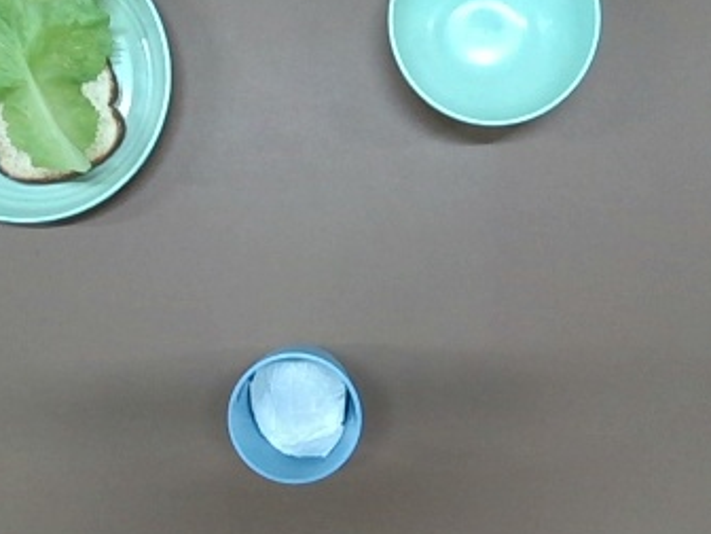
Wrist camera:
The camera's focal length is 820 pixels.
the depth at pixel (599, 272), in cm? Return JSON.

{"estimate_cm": 59}

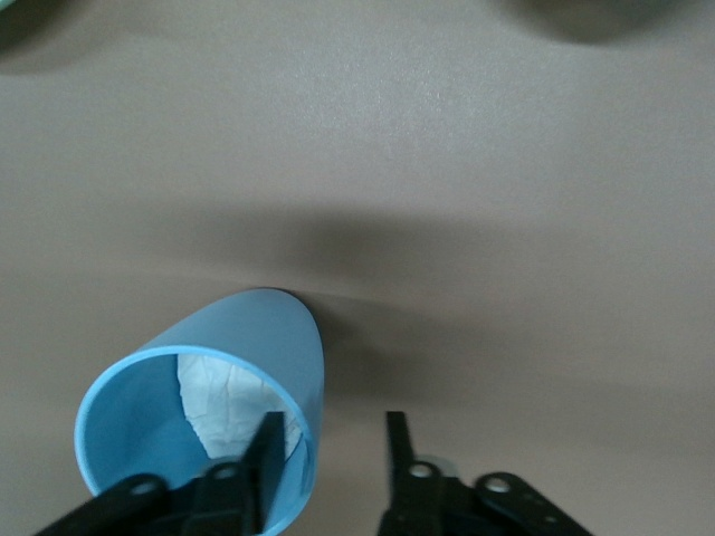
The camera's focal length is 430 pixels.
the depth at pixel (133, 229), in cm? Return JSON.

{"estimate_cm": 23}

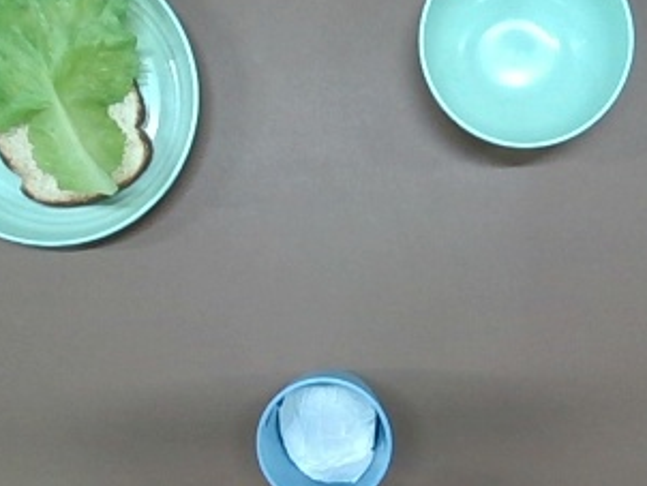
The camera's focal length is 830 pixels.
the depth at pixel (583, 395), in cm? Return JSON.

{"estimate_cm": 57}

